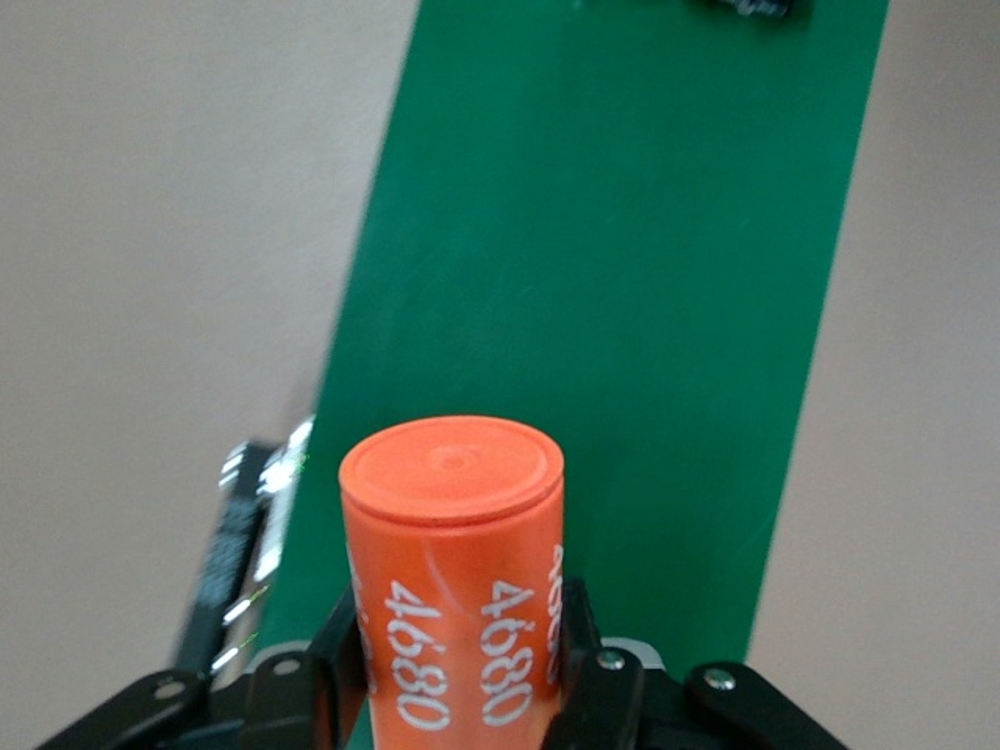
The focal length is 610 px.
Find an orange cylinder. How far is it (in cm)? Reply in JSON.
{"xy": [453, 499], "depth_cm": 10.9}
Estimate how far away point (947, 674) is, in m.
0.274
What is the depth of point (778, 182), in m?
0.195
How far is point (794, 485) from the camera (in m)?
0.270
